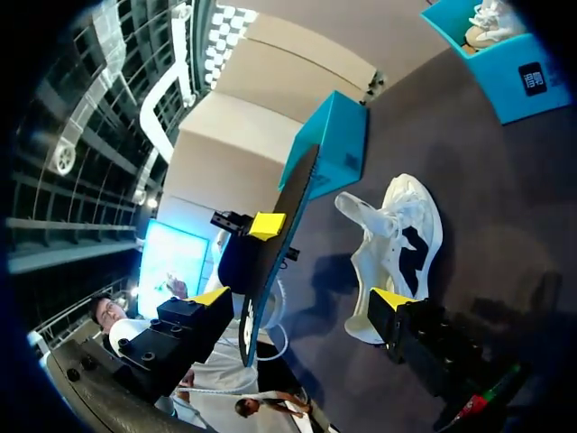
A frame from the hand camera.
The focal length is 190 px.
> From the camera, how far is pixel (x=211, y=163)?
It's about 1.64m away.
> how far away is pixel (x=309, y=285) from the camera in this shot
It's about 0.59m away.
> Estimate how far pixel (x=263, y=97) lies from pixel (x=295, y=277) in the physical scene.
2.05m or so.
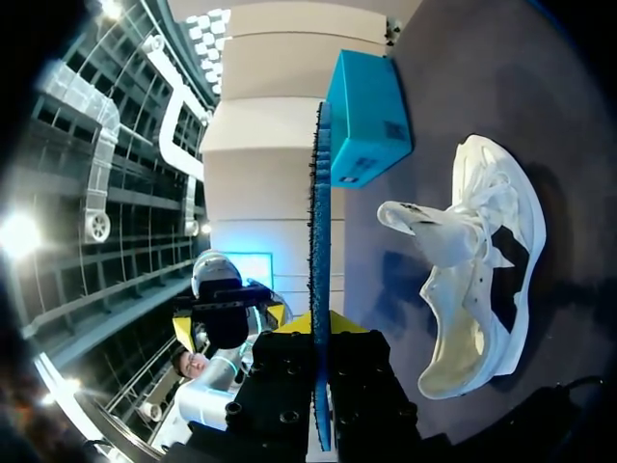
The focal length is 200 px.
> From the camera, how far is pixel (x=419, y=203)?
It's about 0.36m away.
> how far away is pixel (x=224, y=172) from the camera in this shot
It's about 1.62m away.
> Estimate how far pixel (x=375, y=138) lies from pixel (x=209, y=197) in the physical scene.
1.83m or so.
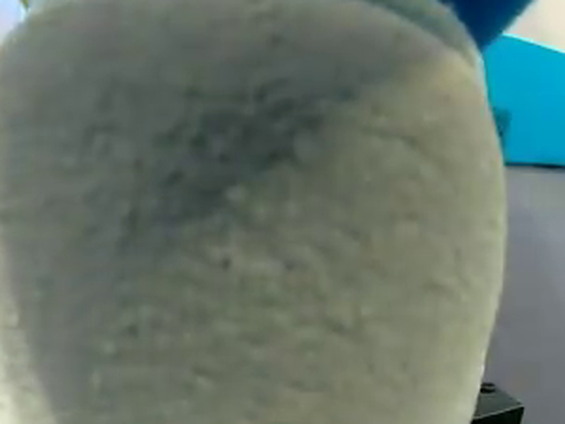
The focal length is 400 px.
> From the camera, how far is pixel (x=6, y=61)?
It's about 0.03m away.
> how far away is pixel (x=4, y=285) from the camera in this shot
It's about 0.04m away.
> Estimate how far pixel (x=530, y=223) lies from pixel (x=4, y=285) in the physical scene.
0.33m or so.
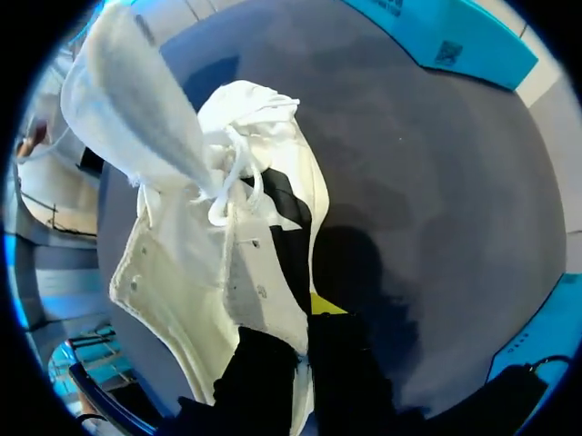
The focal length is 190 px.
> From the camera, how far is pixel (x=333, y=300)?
It's about 0.15m away.
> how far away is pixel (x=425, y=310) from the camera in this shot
It's about 0.14m away.
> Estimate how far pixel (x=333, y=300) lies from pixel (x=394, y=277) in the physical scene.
0.06m or so.
